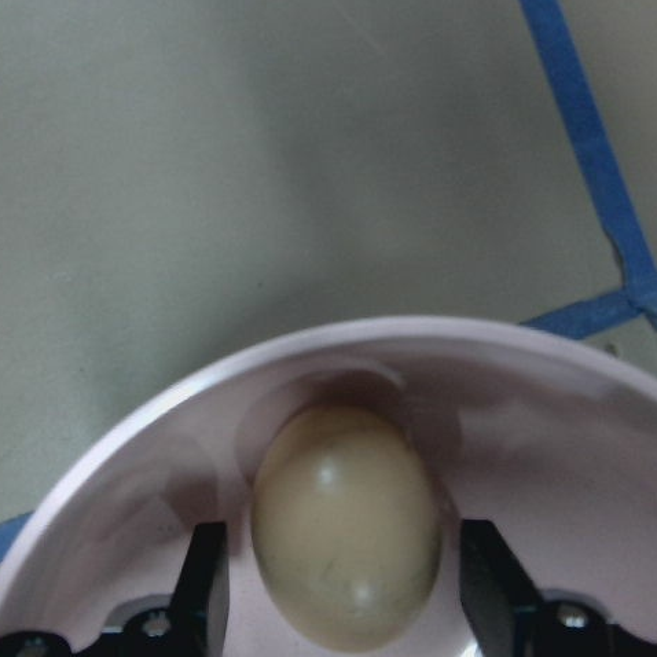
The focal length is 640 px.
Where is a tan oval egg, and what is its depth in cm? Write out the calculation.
Location: (345, 532)
Endpoints: (252, 501), (440, 556)
Size in the image = √((440 − 252)² + (556 − 501)²) = 196 px
Physical size ≈ 4.5 cm
Depth = focal length × physical size ÷ size in the image = 640 × 4.5 ÷ 196 = 14.7 cm
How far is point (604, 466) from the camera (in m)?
0.17
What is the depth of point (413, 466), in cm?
14.6
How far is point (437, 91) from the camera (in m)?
0.17
